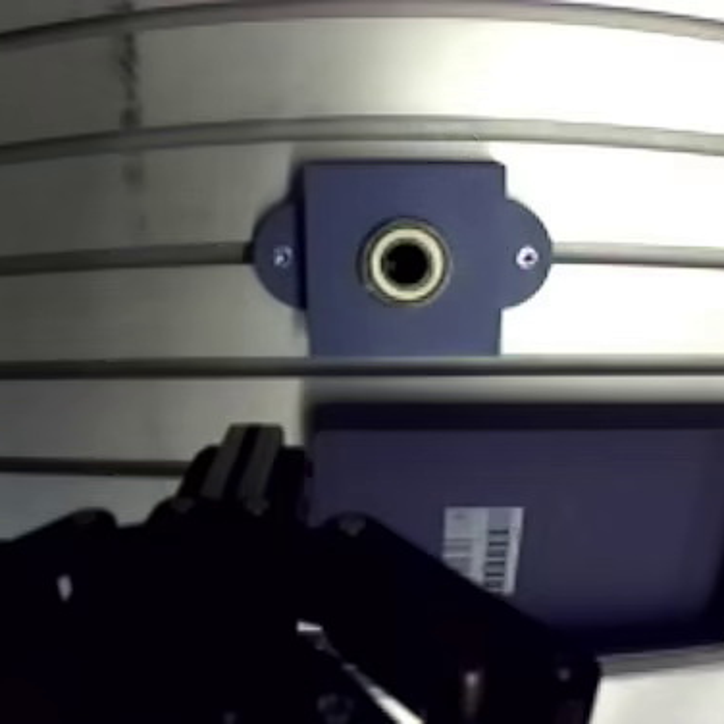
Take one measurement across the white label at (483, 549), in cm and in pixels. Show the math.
Physical size ≈ 3.6 cm
Edges: (444, 547), (519, 552)
Apparent size = √((519 - 444)² + (552 - 547)²) = 75 px
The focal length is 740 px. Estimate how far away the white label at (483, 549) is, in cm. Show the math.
Depth = focal length · physical size / apparent size = 740 · 3.6 / 75 = 35.5 cm
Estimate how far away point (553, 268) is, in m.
0.30
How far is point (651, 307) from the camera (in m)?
0.31
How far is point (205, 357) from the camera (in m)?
0.31
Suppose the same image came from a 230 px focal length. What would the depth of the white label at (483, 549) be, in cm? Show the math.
Depth = focal length · physical size / apparent size = 230 · 3.6 / 75 = 11.0 cm
